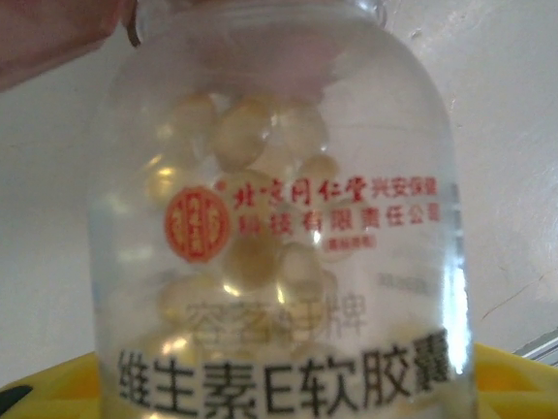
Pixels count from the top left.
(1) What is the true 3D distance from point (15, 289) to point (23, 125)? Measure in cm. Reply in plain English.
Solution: The distance from point (15, 289) to point (23, 125) is 5.7 centimeters.
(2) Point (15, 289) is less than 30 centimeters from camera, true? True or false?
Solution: True
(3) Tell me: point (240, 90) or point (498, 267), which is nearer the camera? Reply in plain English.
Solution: From the camera's viewpoint, the closer of point (240, 90) and point (498, 267) is point (240, 90).
